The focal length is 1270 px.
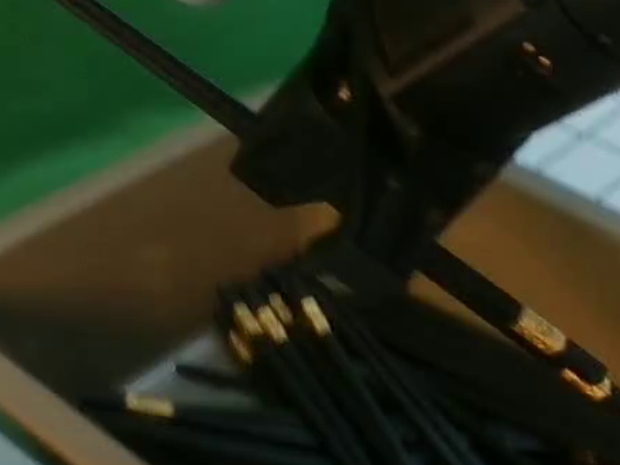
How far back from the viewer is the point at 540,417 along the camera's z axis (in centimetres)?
49.6

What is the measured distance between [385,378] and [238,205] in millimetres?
109

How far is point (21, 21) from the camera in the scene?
1.642 ft

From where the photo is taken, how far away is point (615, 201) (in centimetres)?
66.2

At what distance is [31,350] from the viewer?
1.697 feet

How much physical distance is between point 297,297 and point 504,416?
0.12m

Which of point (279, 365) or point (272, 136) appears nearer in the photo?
point (272, 136)

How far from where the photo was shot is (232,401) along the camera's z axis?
545 mm

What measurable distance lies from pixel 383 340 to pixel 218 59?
0.501 feet

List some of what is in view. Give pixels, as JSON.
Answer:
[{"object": "chopsticks", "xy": [120, 37]}]

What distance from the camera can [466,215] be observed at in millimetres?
535

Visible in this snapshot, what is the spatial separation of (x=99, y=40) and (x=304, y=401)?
0.17 meters

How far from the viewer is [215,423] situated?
51.6 cm

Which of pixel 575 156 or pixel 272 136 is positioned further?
pixel 575 156

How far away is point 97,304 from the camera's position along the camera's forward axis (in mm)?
533

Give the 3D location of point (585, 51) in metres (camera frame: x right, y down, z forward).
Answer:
(0.059, -0.039, 0.270)

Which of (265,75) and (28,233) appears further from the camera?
(265,75)

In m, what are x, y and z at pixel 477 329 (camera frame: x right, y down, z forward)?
(0.073, 0.042, 0.548)
